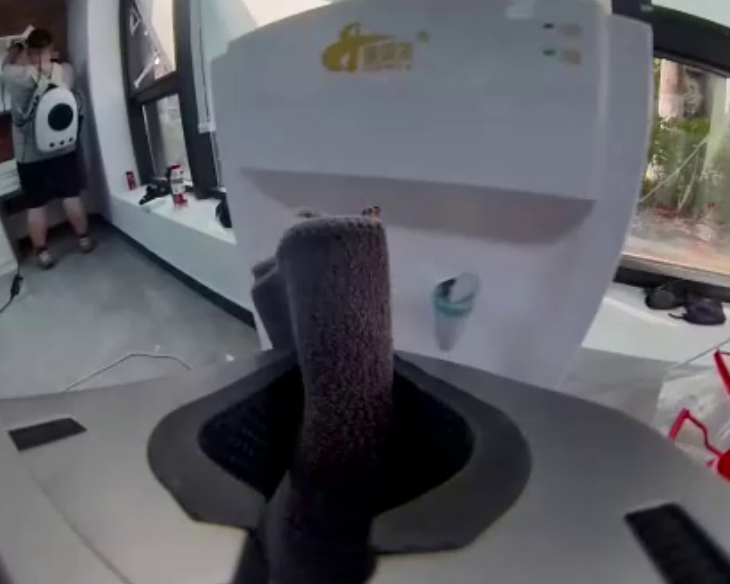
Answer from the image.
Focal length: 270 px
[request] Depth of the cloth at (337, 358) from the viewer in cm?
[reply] 8.1
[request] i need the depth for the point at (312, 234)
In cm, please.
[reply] 7.5
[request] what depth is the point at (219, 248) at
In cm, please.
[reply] 94.6
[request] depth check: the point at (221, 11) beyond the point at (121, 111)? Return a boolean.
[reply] False
